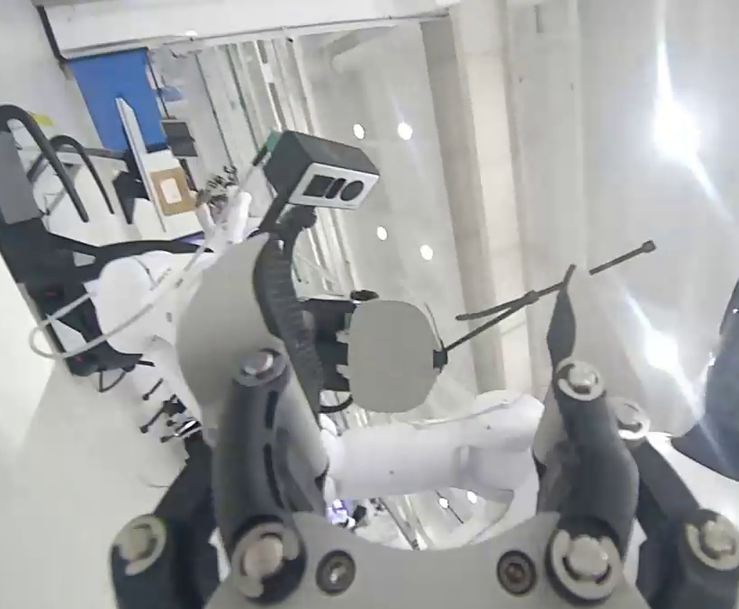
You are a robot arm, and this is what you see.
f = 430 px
the spot at x=477, y=139 distance from viewpoint - 4.14 m
the spot at x=21, y=581 depth value - 1.43 m
estimated 3D distance, the spot at x=21, y=581 to the spot at x=477, y=139 - 4.28 m
